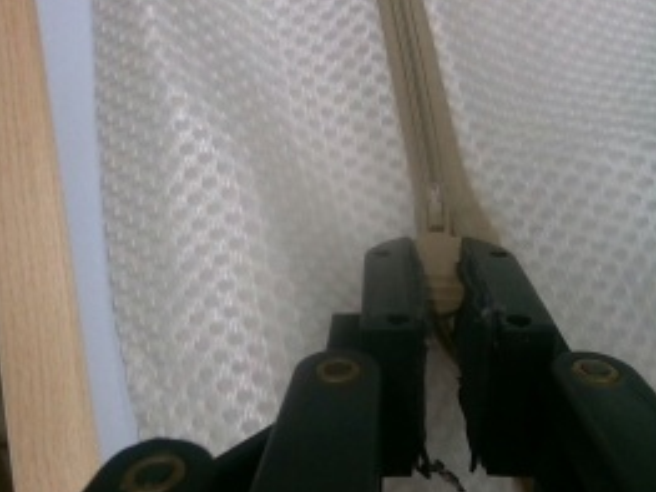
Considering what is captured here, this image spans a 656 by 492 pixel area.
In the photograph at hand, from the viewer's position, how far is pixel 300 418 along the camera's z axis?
62mm

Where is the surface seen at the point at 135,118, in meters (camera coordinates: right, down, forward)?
(-0.045, -0.030, 0.135)

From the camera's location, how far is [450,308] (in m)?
0.094

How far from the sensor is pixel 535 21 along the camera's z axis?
0.460 feet

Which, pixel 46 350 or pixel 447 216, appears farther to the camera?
pixel 46 350

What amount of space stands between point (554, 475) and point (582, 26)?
120mm

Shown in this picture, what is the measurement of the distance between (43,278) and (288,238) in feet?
0.203

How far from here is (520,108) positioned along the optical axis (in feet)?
0.443

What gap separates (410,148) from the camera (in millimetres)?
119

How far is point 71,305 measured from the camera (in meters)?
0.137

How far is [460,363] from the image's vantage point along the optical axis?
89 millimetres

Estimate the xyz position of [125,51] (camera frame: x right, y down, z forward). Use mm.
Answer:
(-49, -47, 138)

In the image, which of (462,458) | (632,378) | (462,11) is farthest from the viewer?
(462,11)

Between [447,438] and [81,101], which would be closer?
[447,438]

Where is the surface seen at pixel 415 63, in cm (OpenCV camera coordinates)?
(2.0, -4.2, 12.5)

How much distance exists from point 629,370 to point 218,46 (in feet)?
0.389

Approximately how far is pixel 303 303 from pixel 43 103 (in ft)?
0.294

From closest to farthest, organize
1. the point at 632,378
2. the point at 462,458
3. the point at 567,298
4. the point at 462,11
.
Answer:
the point at 632,378, the point at 462,458, the point at 567,298, the point at 462,11

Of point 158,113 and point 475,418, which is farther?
point 158,113

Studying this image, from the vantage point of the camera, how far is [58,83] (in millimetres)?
139

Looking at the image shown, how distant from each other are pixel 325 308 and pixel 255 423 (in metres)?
0.026

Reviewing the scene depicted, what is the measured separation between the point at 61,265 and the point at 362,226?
0.252ft

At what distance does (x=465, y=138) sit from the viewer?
0.121 m
